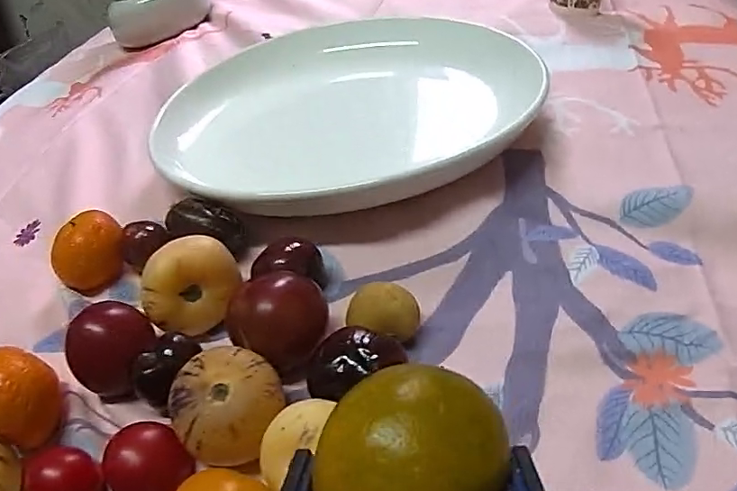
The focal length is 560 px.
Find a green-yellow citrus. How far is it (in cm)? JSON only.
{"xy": [414, 457], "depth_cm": 9.7}
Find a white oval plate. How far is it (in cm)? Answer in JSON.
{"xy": [351, 114], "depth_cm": 35.2}
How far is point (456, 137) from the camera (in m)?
0.318
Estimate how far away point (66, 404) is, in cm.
21.5
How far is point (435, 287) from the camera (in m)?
0.246
